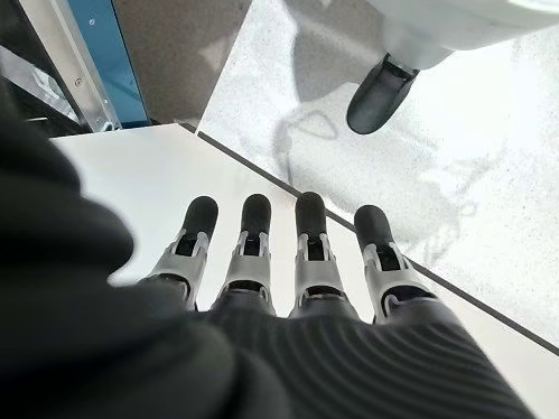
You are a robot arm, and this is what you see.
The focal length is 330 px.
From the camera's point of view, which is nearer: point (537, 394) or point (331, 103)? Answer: point (537, 394)
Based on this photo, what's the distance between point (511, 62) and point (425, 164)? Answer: around 0.175 meters
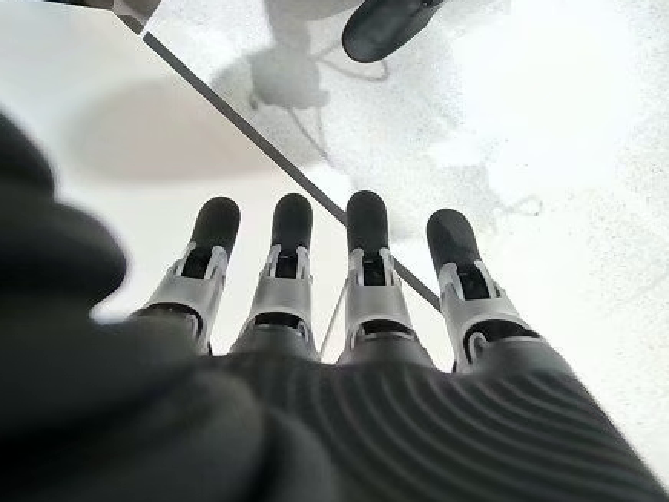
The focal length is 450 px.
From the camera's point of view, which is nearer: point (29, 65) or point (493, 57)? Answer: point (29, 65)
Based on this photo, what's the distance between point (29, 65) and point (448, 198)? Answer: around 0.483 meters
